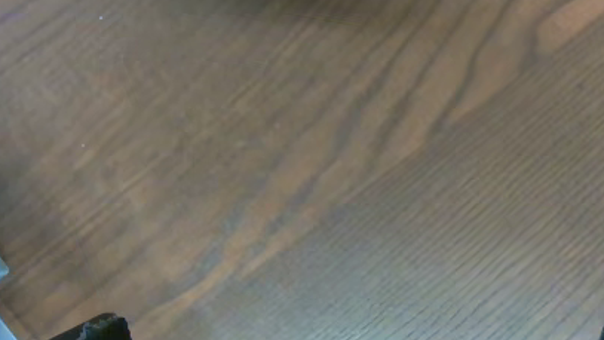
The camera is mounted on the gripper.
The spot at <161, 230> is at a depth of 30.4 cm.
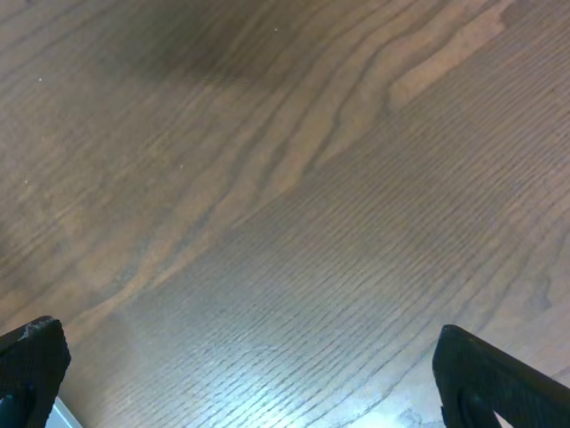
The spot at <259, 70> is at a depth of 28.7 cm.
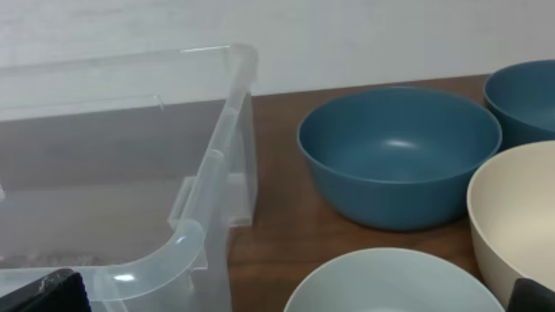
The spot at <239, 224> is at a depth of 38.1 cm.
